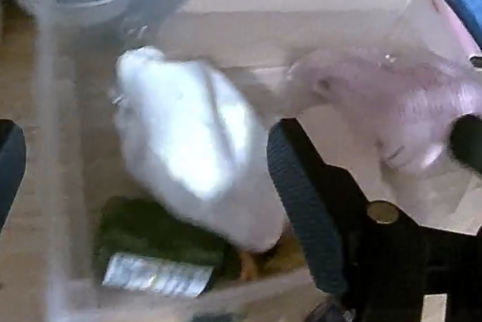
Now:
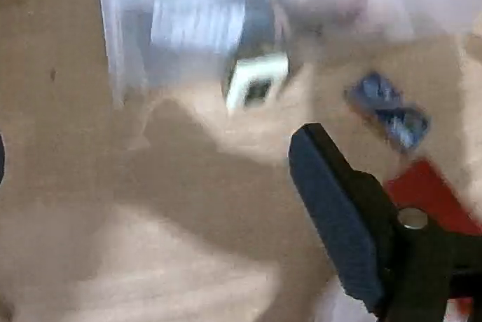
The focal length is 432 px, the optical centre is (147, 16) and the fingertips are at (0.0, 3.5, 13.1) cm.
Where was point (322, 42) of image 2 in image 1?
[290, 281]
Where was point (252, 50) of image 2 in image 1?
[212, 300]
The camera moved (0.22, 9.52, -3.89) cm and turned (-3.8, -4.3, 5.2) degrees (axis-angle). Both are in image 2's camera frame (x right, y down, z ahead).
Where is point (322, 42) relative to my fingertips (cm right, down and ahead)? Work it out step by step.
Match in image 1: (290, 281)
Lens distortion: too large to triangulate
Depth: about 21.1 cm
Right of the camera: about 9.1 cm
Down from the camera: about 1.3 cm
From the fingertips = (right, down, depth) - fingertips = (9.1, 1.3, 21.1) - (0.0, 3.5, 13.1) = (9.1, -2.2, 8.0) cm
Is that point where the fingertips would close? no
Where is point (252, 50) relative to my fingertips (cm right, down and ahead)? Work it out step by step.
Match in image 1: (212, 300)
Lens distortion: too large to triangulate
Depth: about 19.4 cm
Right of the camera = (x - centre x) * depth / focal length = (252 - 147) * 19.4 / 432 = 4.7 cm
Down from the camera = (y - centre y) * depth / focal length = (50 - 16) * 19.4 / 432 = 1.5 cm
From the fingertips = (right, down, depth) - fingertips = (4.7, 1.5, 19.4) - (0.0, 3.5, 13.1) = (4.7, -2.0, 6.3) cm
Is that point where the fingertips would close? no
